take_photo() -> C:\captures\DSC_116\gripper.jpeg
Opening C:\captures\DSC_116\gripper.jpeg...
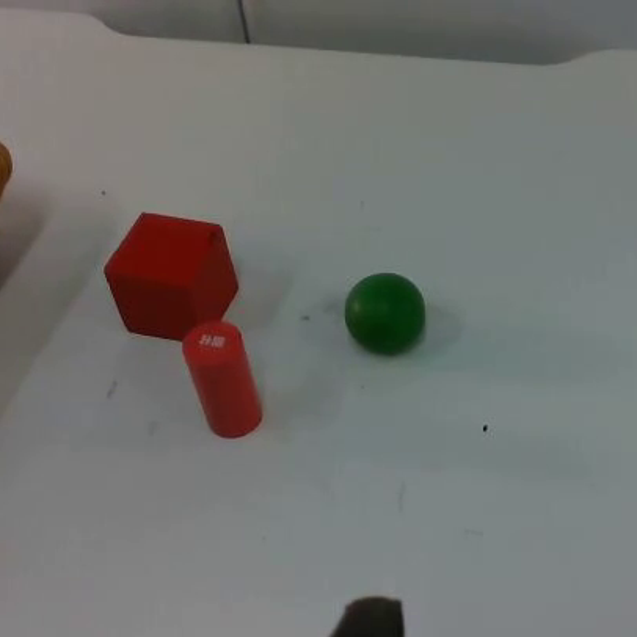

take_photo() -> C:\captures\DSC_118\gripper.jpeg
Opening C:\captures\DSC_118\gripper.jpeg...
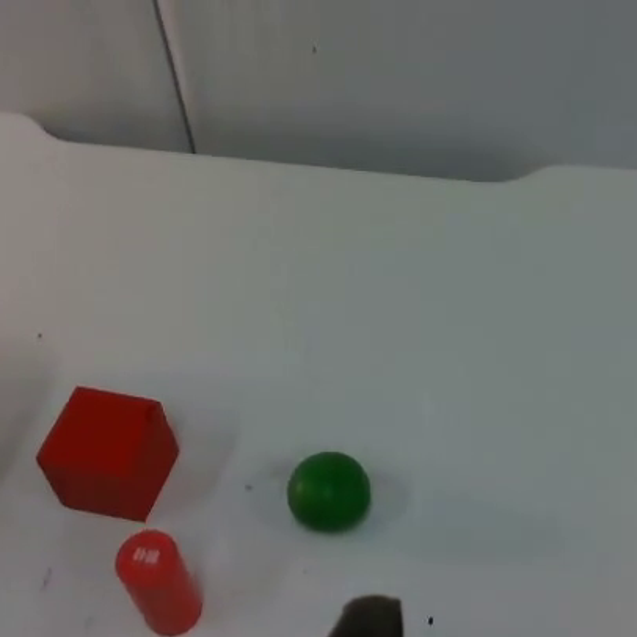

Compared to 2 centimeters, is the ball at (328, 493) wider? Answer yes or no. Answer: Yes
